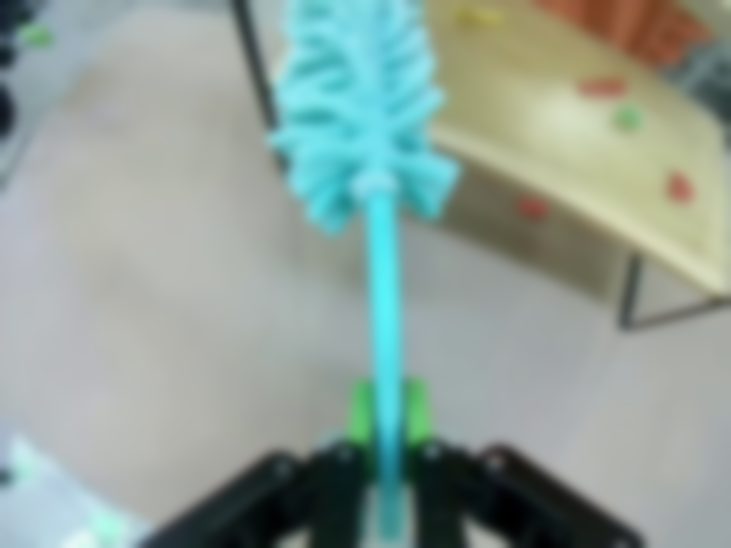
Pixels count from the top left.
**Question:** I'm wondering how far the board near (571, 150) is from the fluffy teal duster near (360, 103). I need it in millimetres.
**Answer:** 200

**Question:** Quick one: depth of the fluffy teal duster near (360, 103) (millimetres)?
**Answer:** 129

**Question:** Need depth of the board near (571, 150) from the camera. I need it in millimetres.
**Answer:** 257

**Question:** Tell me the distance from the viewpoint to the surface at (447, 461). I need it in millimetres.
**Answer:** 96

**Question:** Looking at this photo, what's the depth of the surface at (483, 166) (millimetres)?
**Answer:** 253

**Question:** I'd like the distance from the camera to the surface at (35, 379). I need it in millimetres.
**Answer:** 361

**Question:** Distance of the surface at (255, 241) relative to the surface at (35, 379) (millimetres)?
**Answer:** 315

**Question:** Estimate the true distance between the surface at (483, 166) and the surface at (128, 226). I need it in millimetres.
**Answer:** 369

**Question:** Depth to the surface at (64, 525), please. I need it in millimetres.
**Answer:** 395

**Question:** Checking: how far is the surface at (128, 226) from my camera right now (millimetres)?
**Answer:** 401

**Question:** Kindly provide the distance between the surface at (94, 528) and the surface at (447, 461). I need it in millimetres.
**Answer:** 631

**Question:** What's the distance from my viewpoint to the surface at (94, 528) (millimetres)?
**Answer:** 440

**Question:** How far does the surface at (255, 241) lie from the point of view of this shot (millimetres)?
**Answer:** 402

